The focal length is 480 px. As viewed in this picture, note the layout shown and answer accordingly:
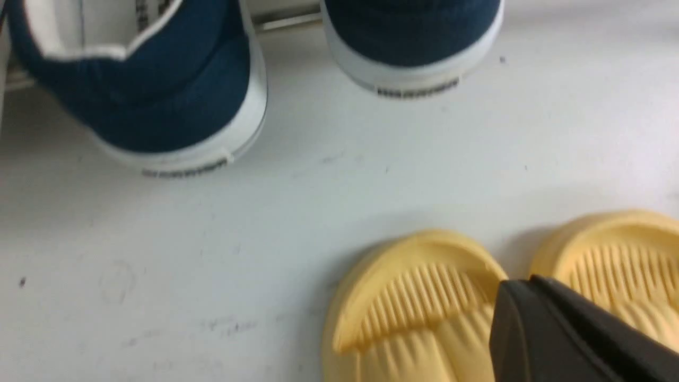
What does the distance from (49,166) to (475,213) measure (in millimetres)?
240

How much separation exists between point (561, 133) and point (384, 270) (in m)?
0.128

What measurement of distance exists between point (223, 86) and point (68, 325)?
0.175 meters

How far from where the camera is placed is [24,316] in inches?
10.01

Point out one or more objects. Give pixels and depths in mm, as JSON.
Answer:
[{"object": "shoe rack", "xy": [286, 21], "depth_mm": 222}, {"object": "yellow slippers", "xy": [418, 302], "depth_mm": 234}]

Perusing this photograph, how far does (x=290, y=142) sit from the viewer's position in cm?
27.2

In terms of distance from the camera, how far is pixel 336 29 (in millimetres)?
193

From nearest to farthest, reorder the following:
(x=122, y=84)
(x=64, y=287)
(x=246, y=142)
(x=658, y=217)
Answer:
(x=122, y=84) < (x=246, y=142) < (x=658, y=217) < (x=64, y=287)

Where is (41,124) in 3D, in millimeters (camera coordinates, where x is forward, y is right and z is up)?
(280, -174, 42)

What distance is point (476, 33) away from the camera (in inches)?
6.95

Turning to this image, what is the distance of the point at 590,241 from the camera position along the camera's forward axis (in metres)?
0.221

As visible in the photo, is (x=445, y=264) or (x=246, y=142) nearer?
(x=246, y=142)

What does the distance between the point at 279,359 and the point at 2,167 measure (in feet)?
0.630

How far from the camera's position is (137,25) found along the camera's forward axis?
0.190 m

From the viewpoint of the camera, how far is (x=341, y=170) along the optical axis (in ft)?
0.876

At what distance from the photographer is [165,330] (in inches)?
9.85

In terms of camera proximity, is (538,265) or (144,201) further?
(144,201)

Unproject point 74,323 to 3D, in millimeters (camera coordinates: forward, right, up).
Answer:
(253, -141, -66)
